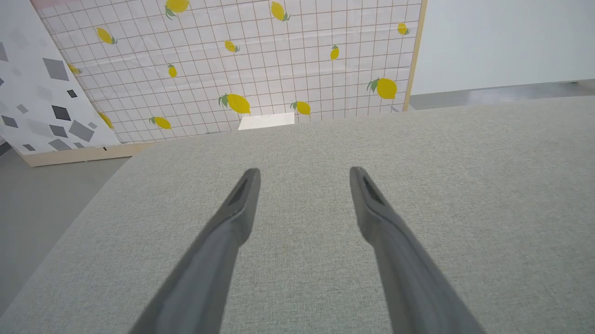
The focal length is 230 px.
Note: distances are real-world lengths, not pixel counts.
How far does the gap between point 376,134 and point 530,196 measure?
0.198 meters

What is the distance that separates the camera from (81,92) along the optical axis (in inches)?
33.68

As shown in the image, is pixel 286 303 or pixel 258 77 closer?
pixel 286 303

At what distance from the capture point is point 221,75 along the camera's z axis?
838 millimetres

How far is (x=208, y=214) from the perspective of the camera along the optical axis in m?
0.271

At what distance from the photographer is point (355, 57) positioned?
81.7 centimetres

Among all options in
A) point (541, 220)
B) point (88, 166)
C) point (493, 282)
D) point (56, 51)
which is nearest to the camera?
point (493, 282)

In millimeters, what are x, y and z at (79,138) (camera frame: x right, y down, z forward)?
(-989, -89, 998)

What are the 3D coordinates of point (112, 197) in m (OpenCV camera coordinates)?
(-0.274, 0.059, 0.330)

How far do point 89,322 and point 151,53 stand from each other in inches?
33.35

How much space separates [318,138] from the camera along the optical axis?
37.5 centimetres

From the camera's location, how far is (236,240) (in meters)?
0.078

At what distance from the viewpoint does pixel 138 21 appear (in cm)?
71.8

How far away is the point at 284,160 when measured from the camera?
332mm

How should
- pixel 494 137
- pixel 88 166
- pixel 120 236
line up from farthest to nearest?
1. pixel 88 166
2. pixel 494 137
3. pixel 120 236

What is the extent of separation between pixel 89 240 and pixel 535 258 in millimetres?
472

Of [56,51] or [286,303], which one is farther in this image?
[56,51]

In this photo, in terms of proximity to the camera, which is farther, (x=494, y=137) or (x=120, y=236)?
(x=494, y=137)

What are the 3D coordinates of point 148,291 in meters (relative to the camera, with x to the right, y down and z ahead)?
(-0.140, 0.126, 0.208)

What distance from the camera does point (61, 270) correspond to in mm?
241

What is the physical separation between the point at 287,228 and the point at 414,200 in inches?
5.62

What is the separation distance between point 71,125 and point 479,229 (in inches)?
54.89

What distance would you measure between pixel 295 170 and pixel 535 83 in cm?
149.5
